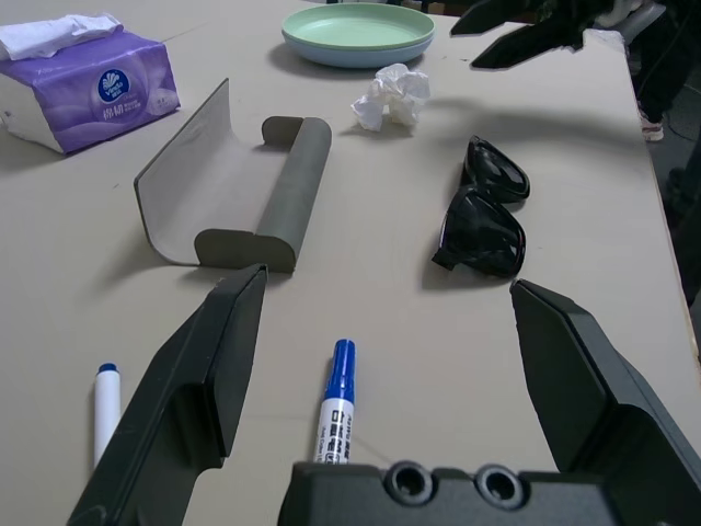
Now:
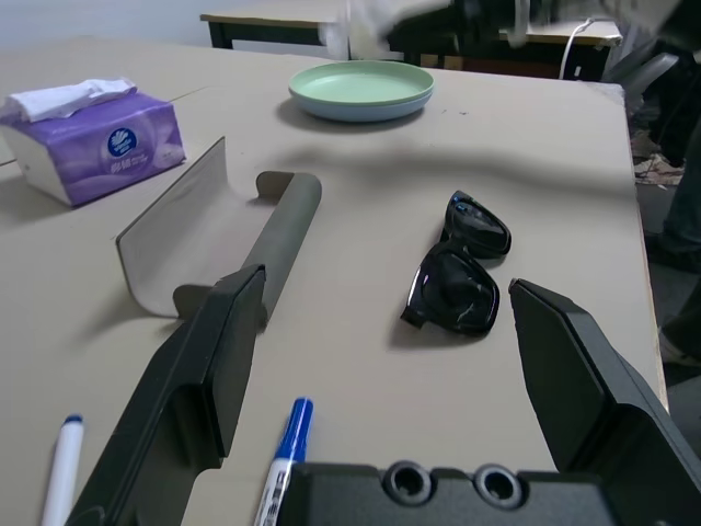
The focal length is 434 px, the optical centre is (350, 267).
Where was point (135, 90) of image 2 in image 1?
[121, 28]
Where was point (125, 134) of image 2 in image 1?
[116, 76]
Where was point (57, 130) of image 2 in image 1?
[42, 71]
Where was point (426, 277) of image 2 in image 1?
[454, 221]
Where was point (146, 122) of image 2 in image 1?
[138, 63]
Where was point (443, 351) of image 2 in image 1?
[474, 291]
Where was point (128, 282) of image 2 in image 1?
[146, 228]
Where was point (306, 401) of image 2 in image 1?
[347, 342]
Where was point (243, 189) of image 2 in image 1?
[246, 136]
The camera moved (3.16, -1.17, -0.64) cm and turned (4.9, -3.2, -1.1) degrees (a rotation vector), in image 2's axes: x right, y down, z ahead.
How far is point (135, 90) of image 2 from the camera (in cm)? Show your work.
Same point in image 1: (121, 28)
Lens distortion: small
Without the rotation = (121, 28) rotated by (-4.9, 3.2, 1.1) degrees = (164, 76)
Shift in x = 164 - 135 = 29 px
Pixels from centre = 164 - 350 = -186 px
Depth = (focal length * move right - pixels from centre * move ahead) / shift = (434 * 3.16 - (-186) * (-0.64)) / 29 = (1371.44 - 119.04) / 29 = 1252.4 / 29 = 43.2 cm
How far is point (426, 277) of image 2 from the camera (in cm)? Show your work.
Same point in image 1: (454, 221)
Lens distortion: small
Without the rotation = (454, 221) rotated by (-4.9, 3.2, 1.1) degrees = (480, 260)
Shift in x = 480 - 426 = 54 px
Pixels from centre = 480 - 350 = 130 px
Depth = (focal length * move right - pixels from centre * move ahead) / shift = (434 * 3.16 - 130 * (-0.64)) / 54 = (1371.44 - (-83.2)) / 54 = 1454.64 / 54 = 26.9 cm
